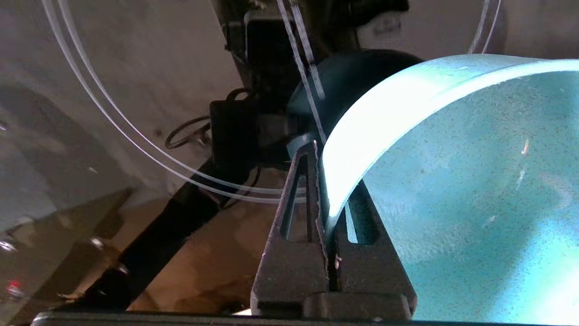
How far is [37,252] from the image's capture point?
0.170 m
